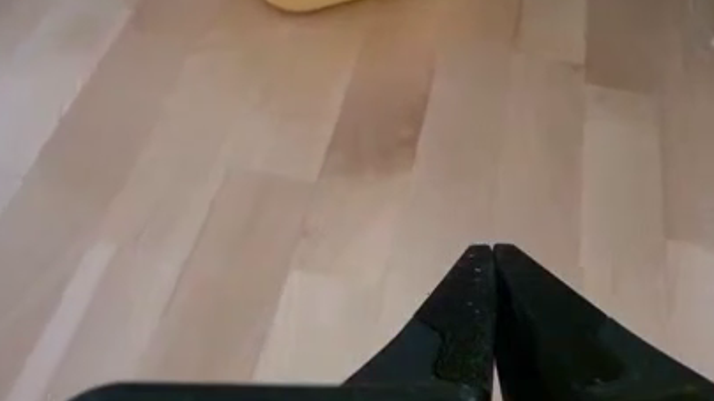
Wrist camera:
(1) Which is the far one, point (585, 29) or point (630, 165)? Answer in a sentence.
Solution: In terms of distance to the camera, between point (585, 29) and point (630, 165) the larger belongs to point (585, 29).
(2) Which is the far one, point (637, 304) or point (106, 110)? Answer in a sentence.
Solution: In terms of distance to the camera, between point (637, 304) and point (106, 110) the larger belongs to point (106, 110).
(3) Which is the far one, point (343, 241) or point (135, 13)? Answer in a sentence.
Solution: In terms of distance to the camera, between point (343, 241) and point (135, 13) the larger belongs to point (135, 13).
(4) What is the depth value of point (92, 177)? Round it. Answer in a sentence.
Solution: The photo places point (92, 177) at a depth of 31 centimeters.
(5) What is the distance between point (637, 304) and point (343, 241), measured point to point? Round it. Answer in a sentence.
Solution: The actual distance between point (637, 304) and point (343, 241) is close to 15 centimeters.
